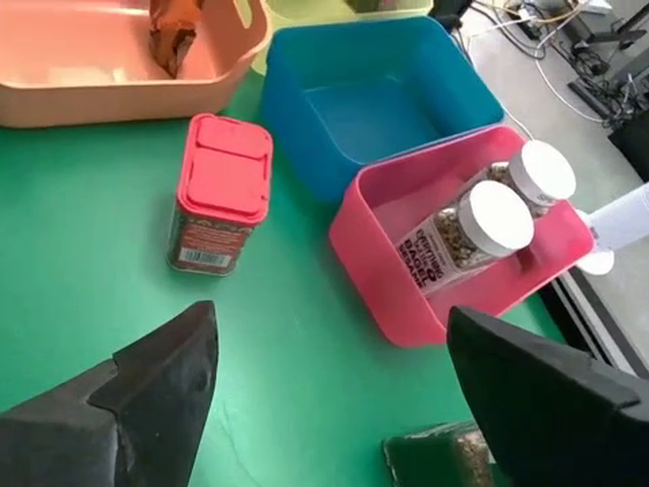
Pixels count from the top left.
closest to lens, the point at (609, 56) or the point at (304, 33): The point at (304, 33)
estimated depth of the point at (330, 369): 11.7 inches
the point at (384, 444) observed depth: 11.3 inches
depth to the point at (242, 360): 10.9 inches
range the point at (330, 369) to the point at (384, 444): 2.3 inches
